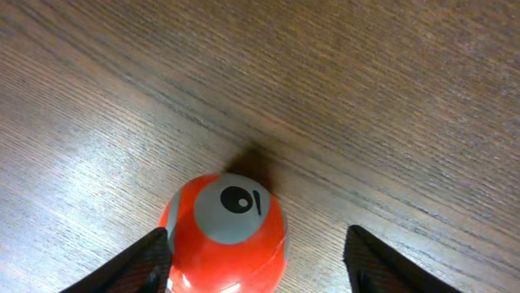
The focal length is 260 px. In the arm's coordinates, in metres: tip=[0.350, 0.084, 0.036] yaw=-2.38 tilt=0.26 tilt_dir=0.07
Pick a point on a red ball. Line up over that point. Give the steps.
Red ball: at (223, 219)
Going straight down, the gripper lands at: (258, 240)
Offset right in the image ~ -0.012 m
Offset up in the image ~ 0.007 m
Image right, in the arm's axes = (cos(yaw), sin(yaw)) = (cos(-2.38), sin(-2.38)) = (-0.724, -0.690)
Image up, in the arm's axes = (-sin(yaw), cos(yaw)) = (0.690, -0.724)
Move = offset right * image right + offset up * image up = -0.012 * (-0.724, -0.690) + 0.007 * (0.690, -0.724) = (0.014, 0.003) m
Target = tip + move = (0.350, 0.084) + (0.014, 0.003) = (0.364, 0.087) m
Length of the move = sqrt(0.014**2 + 0.003**2) = 0.014 m
Lined up before moving (within 0.02 m)? 0.014 < 0.02, so yes
